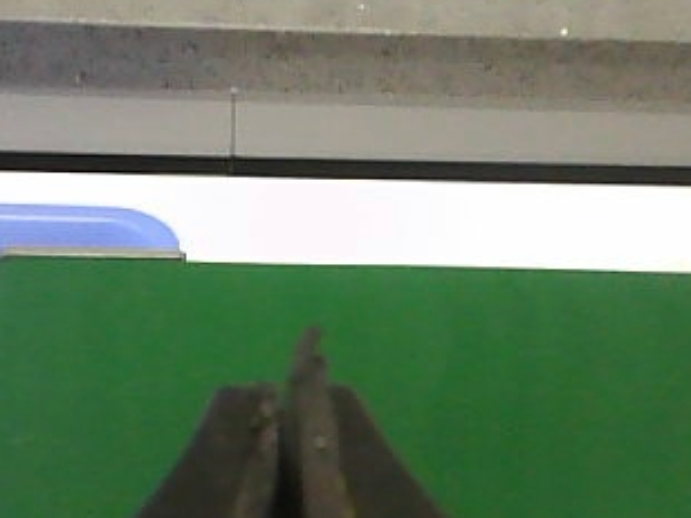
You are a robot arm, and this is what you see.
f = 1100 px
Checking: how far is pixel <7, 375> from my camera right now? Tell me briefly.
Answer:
Pixel <7, 375> appears at a camera distance of 38.3 centimeters.
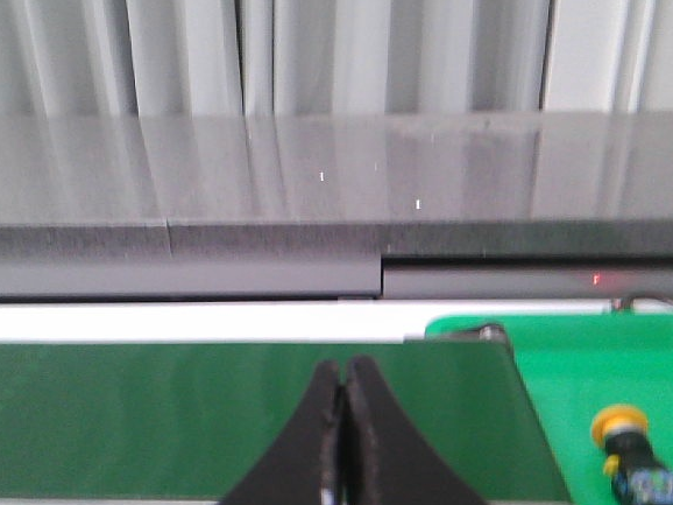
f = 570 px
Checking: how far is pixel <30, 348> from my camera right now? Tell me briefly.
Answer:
Pixel <30, 348> appears at a camera distance of 42.8 centimeters.
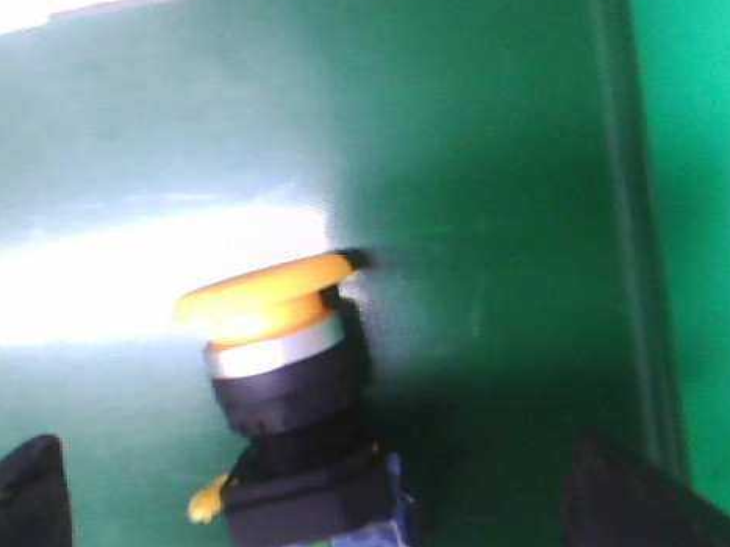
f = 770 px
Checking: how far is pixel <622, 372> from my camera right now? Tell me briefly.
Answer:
Pixel <622, 372> appears at a camera distance of 17.3 centimeters.
